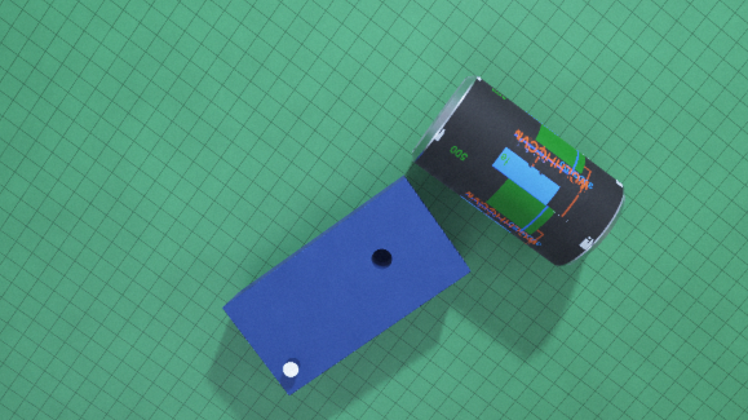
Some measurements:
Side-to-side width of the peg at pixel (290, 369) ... 0.9cm
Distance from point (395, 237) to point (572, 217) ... 10.7cm
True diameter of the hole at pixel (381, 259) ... 1.3cm
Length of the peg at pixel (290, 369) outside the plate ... 0.8cm
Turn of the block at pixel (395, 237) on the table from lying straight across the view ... 36 deg
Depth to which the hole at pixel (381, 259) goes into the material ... 2.3cm
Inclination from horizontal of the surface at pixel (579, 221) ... 7 deg
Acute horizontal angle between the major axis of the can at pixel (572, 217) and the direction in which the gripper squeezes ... 37 deg
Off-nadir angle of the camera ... 6 deg
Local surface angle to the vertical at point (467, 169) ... 56 deg
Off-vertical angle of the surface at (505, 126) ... 62 deg
